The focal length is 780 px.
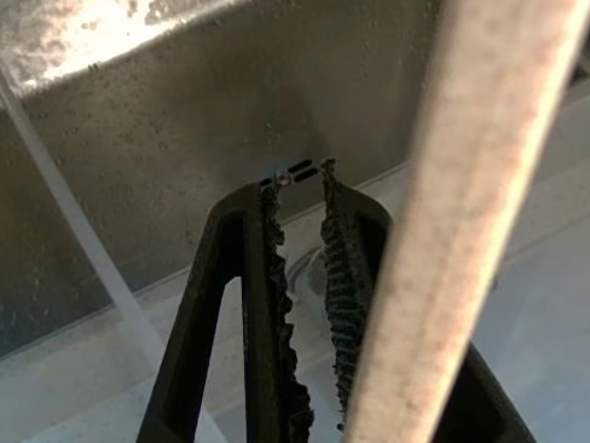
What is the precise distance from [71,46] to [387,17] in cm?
24.5

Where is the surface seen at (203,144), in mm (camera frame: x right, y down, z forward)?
(-69, -56, 565)

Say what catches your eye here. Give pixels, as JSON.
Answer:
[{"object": "board", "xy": [490, 138]}]

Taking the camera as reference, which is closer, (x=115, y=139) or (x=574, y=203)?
(x=115, y=139)

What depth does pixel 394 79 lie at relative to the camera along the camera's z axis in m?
0.591

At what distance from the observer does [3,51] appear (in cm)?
55.5

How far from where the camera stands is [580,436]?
55.9 centimetres

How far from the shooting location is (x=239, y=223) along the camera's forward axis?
0.406ft

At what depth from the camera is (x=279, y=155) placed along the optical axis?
560 mm

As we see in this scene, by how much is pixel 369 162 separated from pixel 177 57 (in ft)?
0.566

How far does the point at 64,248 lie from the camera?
525mm

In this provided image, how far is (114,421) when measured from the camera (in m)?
0.556

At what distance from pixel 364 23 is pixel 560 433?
33.5 centimetres

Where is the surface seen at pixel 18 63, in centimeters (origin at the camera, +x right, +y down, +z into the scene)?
(-20.8, -11.8, 56.6)

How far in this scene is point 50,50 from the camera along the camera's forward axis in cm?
57.2

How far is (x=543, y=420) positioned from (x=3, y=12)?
478 millimetres
